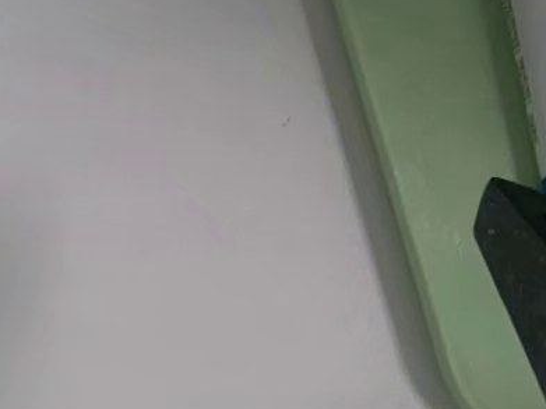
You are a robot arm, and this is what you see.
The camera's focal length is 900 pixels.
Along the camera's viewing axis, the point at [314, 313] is 279 mm out.
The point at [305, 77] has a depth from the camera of 298 mm.
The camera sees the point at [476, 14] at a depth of 312 mm.
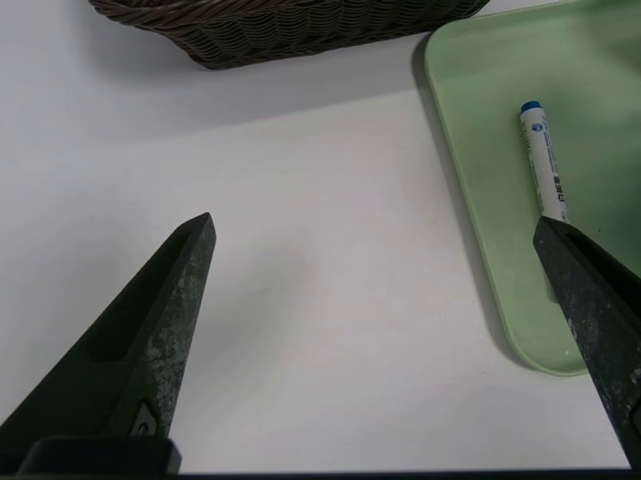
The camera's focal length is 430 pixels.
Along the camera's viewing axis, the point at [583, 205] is 292 mm out.
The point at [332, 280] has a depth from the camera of 291 mm.
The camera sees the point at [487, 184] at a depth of 301 mm.
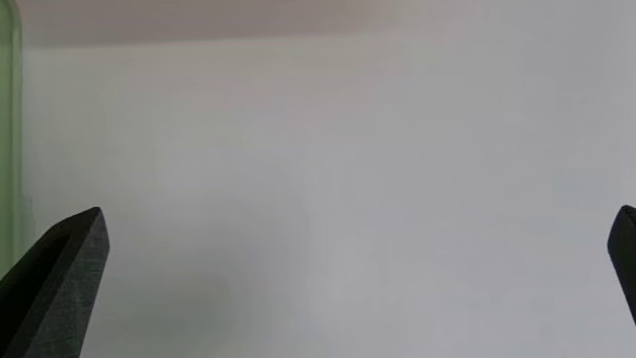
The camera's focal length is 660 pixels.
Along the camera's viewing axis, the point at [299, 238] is 337 mm out.
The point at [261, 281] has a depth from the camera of 327 mm.
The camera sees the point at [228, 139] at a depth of 353 mm.
